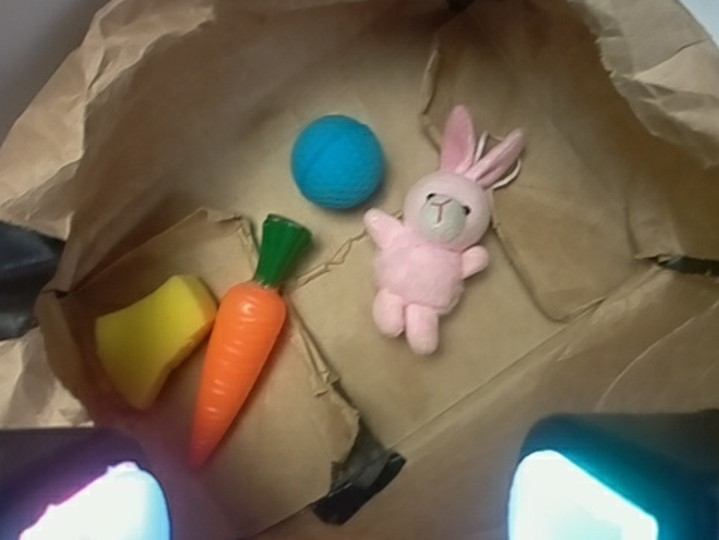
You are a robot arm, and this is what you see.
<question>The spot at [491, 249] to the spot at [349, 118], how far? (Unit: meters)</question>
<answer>0.091 meters</answer>
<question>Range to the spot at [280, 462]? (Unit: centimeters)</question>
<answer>23.6 centimeters</answer>
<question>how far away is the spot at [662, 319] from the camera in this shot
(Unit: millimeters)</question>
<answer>198 millimeters</answer>
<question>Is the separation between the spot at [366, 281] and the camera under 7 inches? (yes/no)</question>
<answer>no</answer>
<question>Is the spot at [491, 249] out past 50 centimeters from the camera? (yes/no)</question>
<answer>no</answer>
